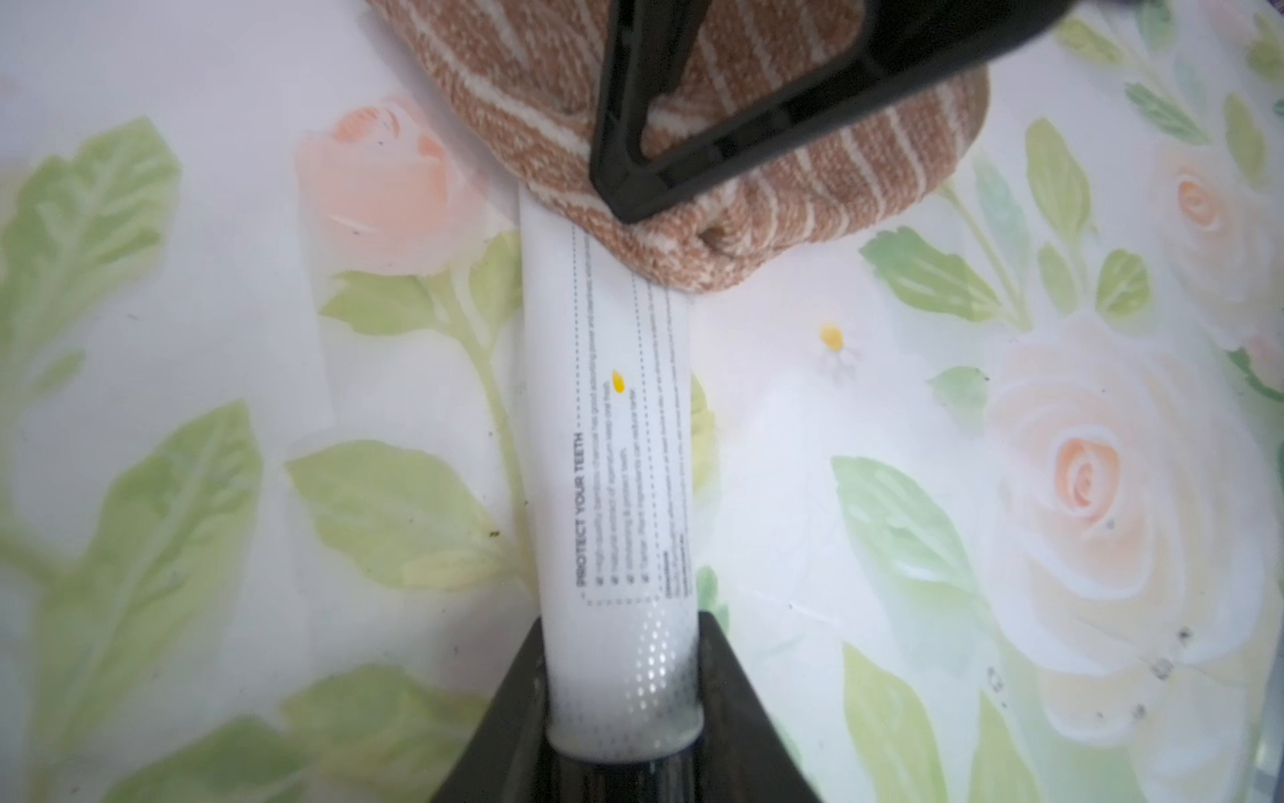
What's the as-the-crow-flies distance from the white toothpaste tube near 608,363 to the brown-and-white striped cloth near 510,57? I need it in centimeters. roughly 7.6 centimeters
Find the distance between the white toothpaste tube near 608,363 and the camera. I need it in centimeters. Roughly 10.2 centimeters from the viewpoint.
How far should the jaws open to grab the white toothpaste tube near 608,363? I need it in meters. I'd say 0.035 meters.
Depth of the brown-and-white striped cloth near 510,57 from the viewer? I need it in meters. The brown-and-white striped cloth near 510,57 sits about 0.111 meters away.
